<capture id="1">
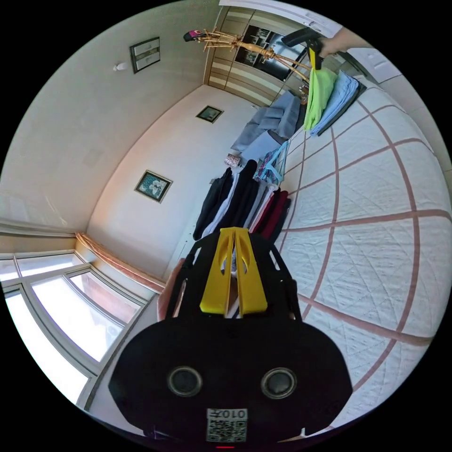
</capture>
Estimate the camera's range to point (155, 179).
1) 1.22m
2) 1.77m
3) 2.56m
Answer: 3
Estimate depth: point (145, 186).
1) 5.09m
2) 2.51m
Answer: 2
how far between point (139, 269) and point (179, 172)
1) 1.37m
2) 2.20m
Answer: 2
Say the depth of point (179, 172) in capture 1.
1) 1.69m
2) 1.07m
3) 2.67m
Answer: 3
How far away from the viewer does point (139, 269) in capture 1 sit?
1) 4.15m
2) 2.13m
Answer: 2
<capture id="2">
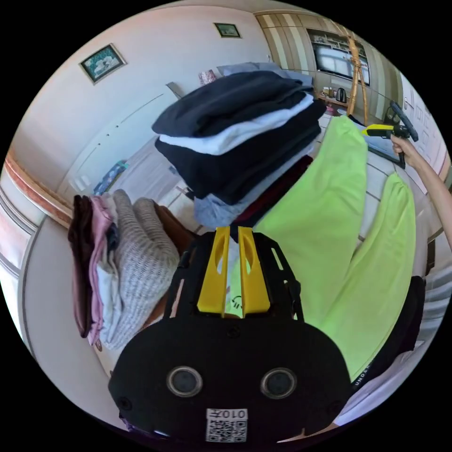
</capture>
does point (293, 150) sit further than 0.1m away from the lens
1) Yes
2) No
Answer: 1
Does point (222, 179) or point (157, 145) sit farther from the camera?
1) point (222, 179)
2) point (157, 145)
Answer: 2
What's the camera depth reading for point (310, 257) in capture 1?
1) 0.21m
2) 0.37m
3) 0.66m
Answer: 2
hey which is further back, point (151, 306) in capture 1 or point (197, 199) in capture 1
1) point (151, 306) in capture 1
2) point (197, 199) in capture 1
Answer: 2
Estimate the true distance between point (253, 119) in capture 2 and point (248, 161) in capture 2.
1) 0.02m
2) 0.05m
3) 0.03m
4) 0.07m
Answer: 4
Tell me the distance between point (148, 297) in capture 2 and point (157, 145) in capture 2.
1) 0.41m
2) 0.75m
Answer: 1
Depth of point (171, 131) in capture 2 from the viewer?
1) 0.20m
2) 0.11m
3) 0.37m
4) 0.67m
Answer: 1
